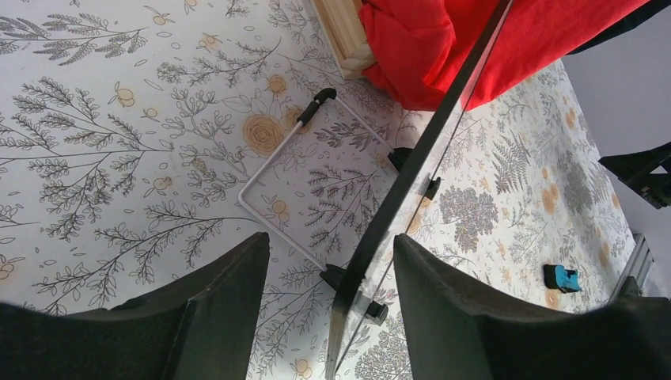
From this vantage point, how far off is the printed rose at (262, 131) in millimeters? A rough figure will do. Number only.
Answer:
299
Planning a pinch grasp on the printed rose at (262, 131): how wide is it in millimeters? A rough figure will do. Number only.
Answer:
34
